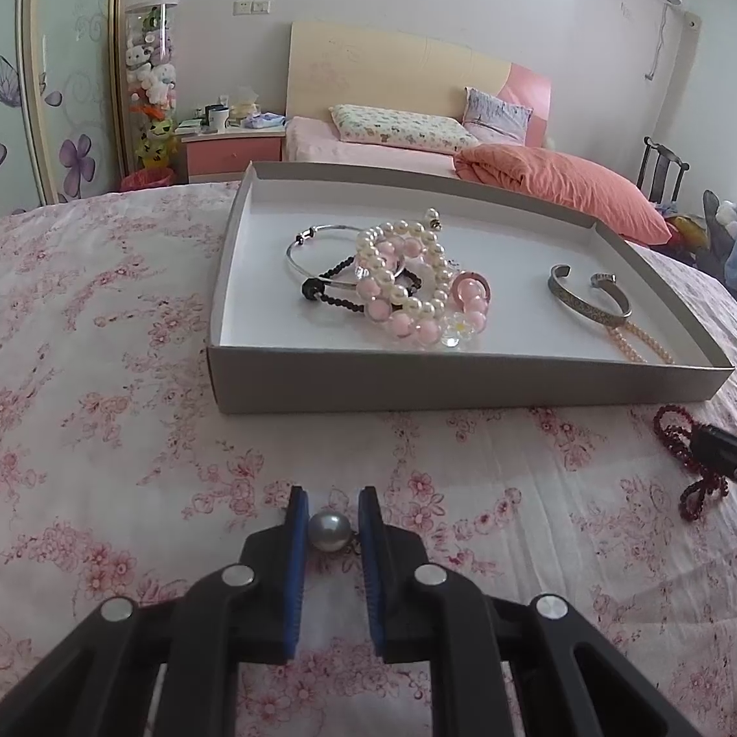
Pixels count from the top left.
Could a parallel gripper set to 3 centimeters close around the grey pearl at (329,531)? yes
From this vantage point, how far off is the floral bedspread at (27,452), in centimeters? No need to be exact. 13
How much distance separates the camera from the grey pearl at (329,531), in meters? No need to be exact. 0.12
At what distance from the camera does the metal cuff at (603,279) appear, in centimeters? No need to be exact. 24
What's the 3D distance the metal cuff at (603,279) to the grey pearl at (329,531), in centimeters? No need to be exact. 28
